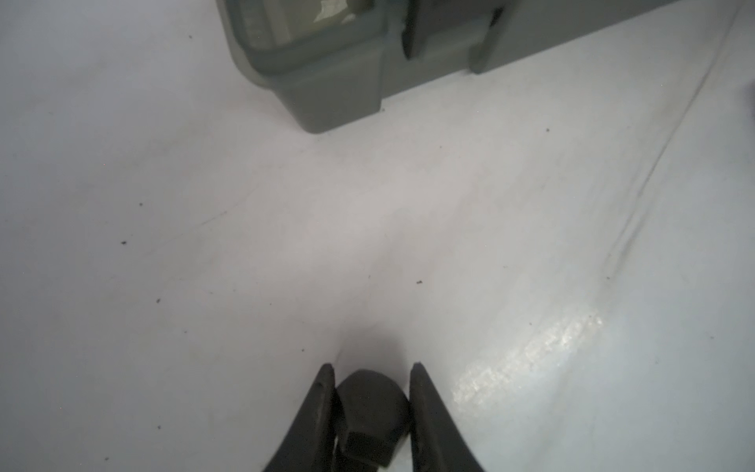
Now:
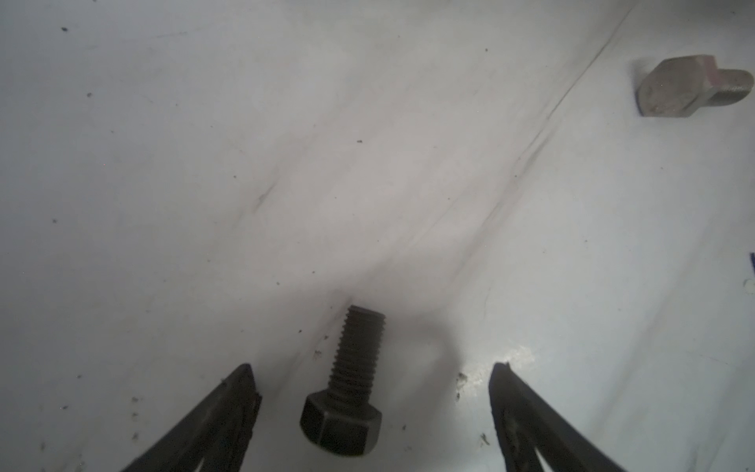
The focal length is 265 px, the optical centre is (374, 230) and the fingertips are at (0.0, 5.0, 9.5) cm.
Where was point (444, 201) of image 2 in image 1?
[526, 327]
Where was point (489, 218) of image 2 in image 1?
[582, 335]
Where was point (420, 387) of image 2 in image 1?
out of view
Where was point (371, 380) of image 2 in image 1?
out of view
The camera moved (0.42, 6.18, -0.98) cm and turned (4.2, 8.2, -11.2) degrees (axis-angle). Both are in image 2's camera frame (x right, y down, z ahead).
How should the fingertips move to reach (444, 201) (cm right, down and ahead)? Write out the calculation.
Same point in image 1: (526, 327)
Lens distortion: small
Without the rotation = (526, 327) rotated by (-4.2, -8.2, 11.2) degrees = (461, 366)
Parallax in y = 366 - 201 = 165 px
Pixels from centre = 366 - 230 = 136 px
Depth = (focal length * move down - pixels from centre * move ahead) / parallax = (265 * 6.18 - 136 * (-0.98)) / 165 = (1637.7 - (-133.28)) / 165 = 1770.98 / 165 = 10.7 cm
Right of the camera = (x - centre x) * depth / focal length = (444 - 374) * 10.7 / 265 = 2.8 cm
Down from the camera = (y - centre y) * depth / focal length = (201 - 230) * 10.7 / 265 = -1.2 cm
From the fingertips = (right, down, depth) - fingertips = (2.8, -1.2, 10.7) - (0.0, 5.0, 9.5) = (2.8, -6.2, 1.2) cm
Would the fingertips close on that exact spot? no
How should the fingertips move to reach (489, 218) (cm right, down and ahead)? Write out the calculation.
Same point in image 1: (582, 335)
Lens distortion: small
Without the rotation = (582, 335) rotated by (-4.2, -8.2, 11.2) degrees = (509, 381)
Parallax in y = 381 - 218 = 163 px
Pixels from centre = 381 - 230 = 151 px
Depth = (focal length * move down - pixels from centre * move ahead) / parallax = (265 * 6.18 - 151 * (-0.98)) / 163 = (1637.7 - (-147.98)) / 163 = 1785.68 / 163 = 11.0 cm
Right of the camera = (x - centre x) * depth / focal length = (489 - 374) * 11.0 / 265 = 4.8 cm
Down from the camera = (y - centre y) * depth / focal length = (218 - 230) * 11.0 / 265 = -0.5 cm
From the fingertips = (right, down, depth) - fingertips = (4.8, -0.5, 11.0) - (0.0, 5.0, 9.5) = (4.8, -5.5, 1.5) cm
Would the fingertips close on that exact spot? no
